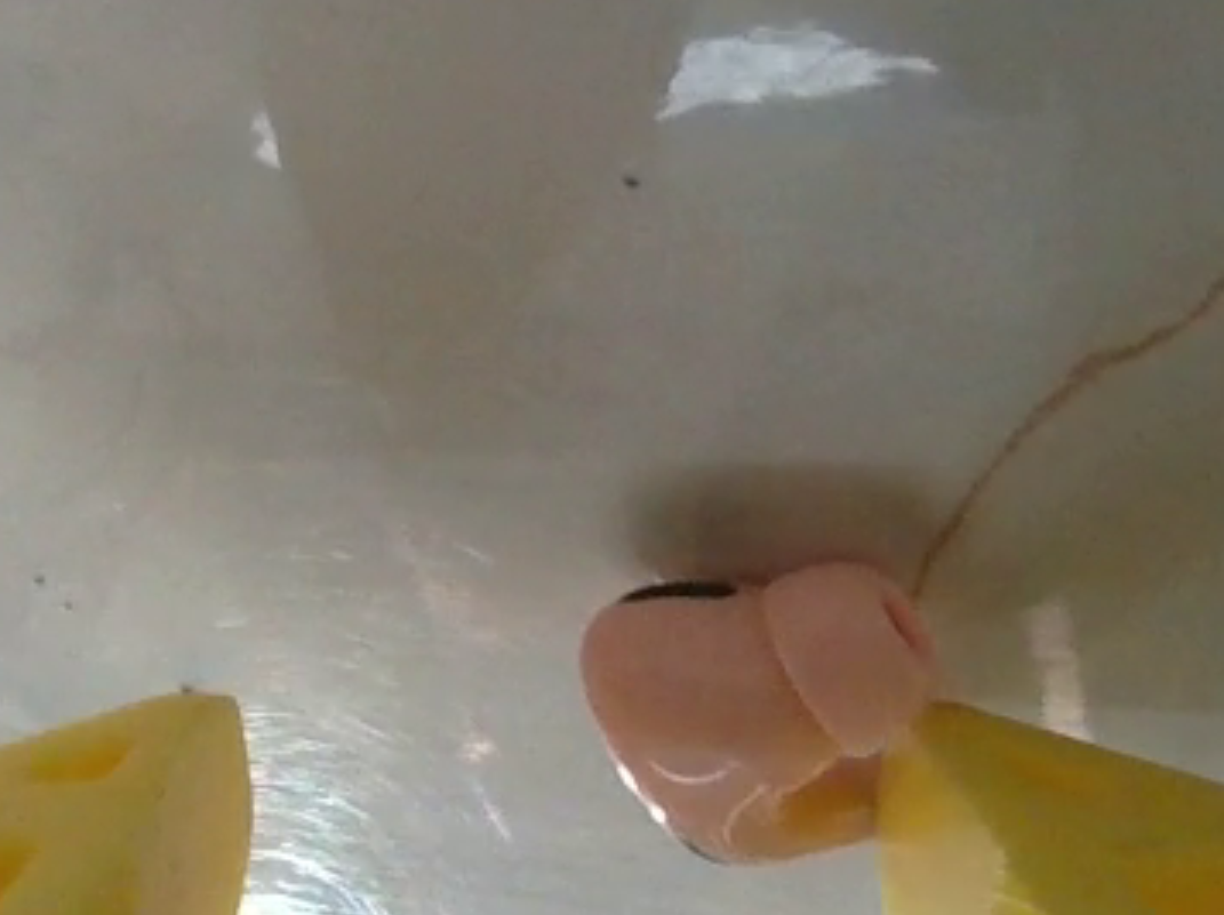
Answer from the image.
Q: Give the depth of the pink earbud relative to the camera.
A: 83 millimeters.
Q: In the real world, how wide is the pink earbud?
A: 21 millimeters.
